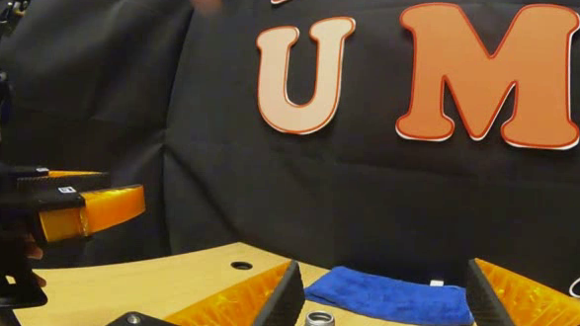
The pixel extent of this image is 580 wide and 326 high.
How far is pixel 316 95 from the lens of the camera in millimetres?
735

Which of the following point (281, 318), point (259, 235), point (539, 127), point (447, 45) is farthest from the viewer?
point (259, 235)

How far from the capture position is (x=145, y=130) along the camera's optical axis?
3.296 feet

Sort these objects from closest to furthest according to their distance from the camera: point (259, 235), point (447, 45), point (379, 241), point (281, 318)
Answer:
point (281, 318), point (447, 45), point (379, 241), point (259, 235)

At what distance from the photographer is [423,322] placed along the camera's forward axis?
503 millimetres

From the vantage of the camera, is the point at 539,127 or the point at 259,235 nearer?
the point at 539,127

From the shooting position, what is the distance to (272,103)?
821 millimetres

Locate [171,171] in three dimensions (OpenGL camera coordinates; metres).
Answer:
(-0.419, -0.042, -1.056)

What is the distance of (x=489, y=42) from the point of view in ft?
1.598

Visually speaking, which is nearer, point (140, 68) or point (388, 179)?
point (388, 179)

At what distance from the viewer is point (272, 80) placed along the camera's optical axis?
2.705 ft

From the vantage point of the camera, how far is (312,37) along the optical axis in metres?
0.750

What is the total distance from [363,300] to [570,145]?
1.755 feet

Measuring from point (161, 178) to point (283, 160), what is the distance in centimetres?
51.1

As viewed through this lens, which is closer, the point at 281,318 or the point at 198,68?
the point at 281,318

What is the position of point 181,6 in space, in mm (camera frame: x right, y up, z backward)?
(-463, 638, -1033)

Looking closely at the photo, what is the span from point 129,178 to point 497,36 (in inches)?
43.90

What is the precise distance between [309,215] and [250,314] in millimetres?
685

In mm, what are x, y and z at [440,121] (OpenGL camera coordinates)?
(286, 90, -554)

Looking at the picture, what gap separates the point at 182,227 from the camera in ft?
3.441

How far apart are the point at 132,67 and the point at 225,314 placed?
105.8cm

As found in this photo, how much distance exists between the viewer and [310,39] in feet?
2.492

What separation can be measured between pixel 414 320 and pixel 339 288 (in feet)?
0.610
